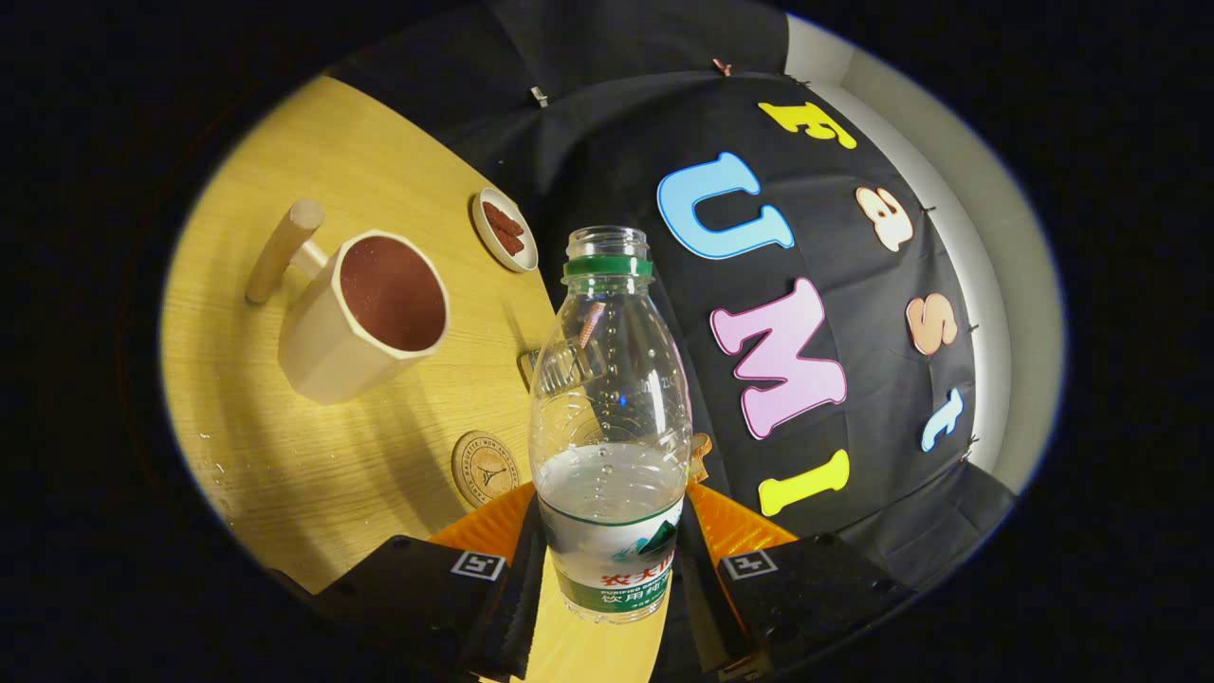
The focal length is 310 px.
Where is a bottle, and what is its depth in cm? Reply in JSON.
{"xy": [609, 387], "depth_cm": 9.4}
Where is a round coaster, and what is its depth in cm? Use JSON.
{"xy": [482, 461], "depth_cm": 25.6}
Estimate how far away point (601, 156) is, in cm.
69.3
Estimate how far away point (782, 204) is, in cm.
61.5
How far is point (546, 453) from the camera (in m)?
0.099
